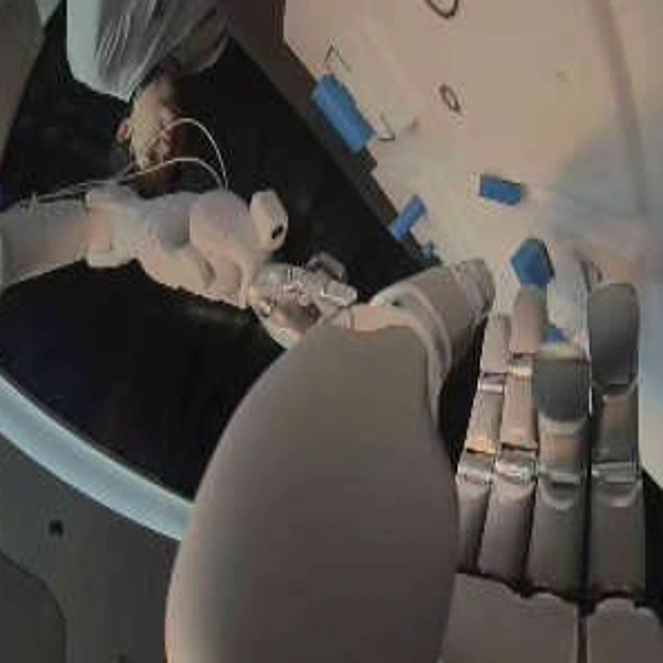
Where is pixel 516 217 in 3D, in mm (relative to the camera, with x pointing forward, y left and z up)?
(141, -96, 54)

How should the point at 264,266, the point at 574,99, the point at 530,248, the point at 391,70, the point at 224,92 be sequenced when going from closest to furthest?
1. the point at 574,99
2. the point at 530,248
3. the point at 391,70
4. the point at 264,266
5. the point at 224,92

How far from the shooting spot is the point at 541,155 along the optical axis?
0.301 feet

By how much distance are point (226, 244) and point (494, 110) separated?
291 mm

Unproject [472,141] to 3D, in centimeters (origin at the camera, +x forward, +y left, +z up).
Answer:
(13.3, -6.5, 8.0)

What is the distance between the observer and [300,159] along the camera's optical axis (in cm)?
62.1

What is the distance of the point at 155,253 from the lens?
14.16 inches

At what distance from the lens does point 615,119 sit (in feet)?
0.172

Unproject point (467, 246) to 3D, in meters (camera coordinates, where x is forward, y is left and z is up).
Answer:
(0.240, -0.113, 0.062)

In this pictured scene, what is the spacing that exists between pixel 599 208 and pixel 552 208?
2.9 cm

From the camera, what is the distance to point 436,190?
8.74 inches

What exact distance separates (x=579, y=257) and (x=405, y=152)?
0.544 feet

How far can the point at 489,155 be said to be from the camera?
126 mm

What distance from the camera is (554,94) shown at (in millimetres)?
68

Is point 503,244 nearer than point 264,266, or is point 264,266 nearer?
point 503,244

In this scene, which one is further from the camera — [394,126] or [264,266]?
[264,266]

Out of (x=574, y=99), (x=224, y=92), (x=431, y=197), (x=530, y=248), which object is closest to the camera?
(x=574, y=99)

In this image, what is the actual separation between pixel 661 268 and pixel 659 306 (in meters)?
0.018

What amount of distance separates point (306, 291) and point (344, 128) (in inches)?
5.53

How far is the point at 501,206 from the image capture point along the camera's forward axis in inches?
5.87

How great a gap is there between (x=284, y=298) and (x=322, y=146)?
380 mm

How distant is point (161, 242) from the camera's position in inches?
13.86

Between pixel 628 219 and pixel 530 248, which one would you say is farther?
pixel 530 248
